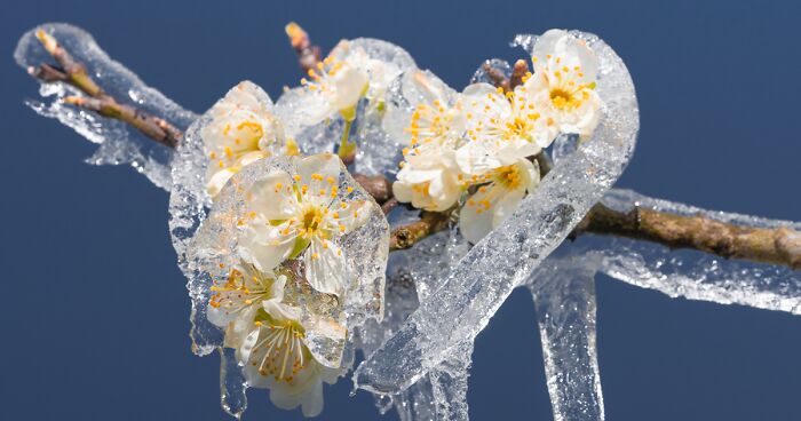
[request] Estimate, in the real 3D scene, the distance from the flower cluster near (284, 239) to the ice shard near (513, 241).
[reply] About 0.040 m.
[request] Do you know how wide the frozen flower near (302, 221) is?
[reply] About 0.021 m.
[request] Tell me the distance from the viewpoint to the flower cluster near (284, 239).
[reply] About 0.244 m.
